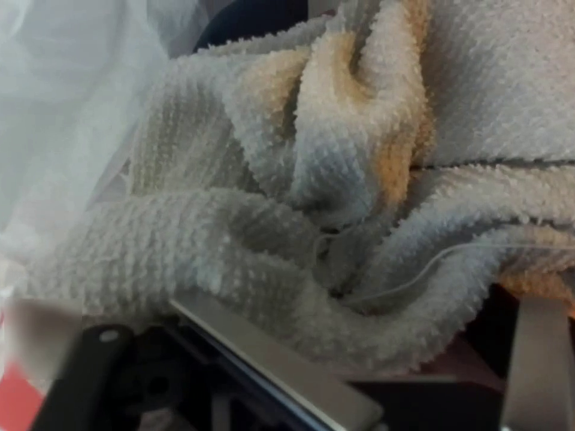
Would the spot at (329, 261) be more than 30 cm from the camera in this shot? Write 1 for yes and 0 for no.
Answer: 0
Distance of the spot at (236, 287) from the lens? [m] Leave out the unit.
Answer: 0.12
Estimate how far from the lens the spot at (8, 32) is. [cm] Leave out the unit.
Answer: 23
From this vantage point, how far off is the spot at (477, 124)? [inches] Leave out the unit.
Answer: 5
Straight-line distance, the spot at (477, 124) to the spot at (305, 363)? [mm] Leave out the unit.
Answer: 93
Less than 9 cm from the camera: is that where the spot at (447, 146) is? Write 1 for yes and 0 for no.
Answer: 0
